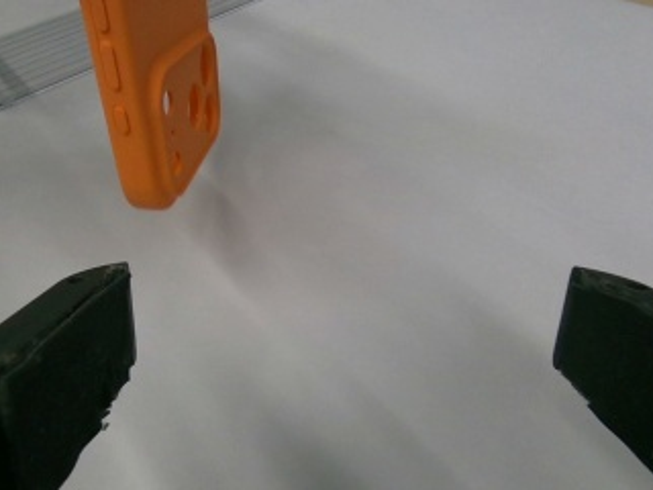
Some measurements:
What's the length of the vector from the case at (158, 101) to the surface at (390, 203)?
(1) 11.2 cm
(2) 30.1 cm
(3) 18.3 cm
(1) 11.2 cm
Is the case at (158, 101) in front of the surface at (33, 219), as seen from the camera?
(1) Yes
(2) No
(1) Yes
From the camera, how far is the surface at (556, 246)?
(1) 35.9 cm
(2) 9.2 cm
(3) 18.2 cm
(3) 18.2 cm
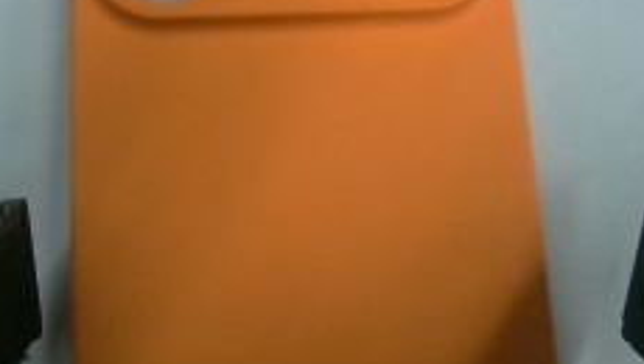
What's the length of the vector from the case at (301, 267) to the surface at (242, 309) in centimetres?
1.1 cm
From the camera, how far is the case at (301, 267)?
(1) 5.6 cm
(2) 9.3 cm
(2) 9.3 cm
